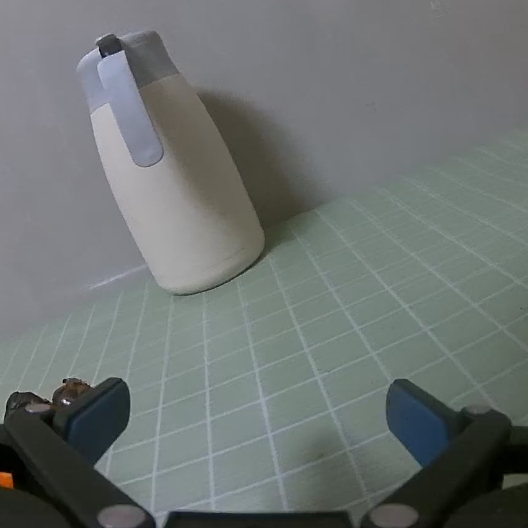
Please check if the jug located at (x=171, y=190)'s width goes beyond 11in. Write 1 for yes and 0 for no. 0
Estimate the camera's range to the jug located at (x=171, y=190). 16.5in
